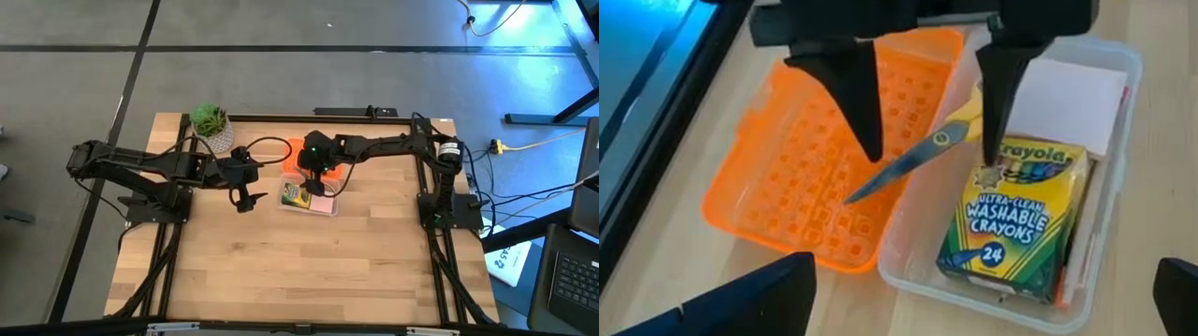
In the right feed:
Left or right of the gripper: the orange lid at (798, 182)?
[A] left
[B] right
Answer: A
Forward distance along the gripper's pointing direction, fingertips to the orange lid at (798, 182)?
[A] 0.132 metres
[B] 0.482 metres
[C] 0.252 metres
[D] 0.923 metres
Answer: C
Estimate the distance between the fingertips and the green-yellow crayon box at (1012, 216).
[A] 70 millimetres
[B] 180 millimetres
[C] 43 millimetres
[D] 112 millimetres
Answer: B
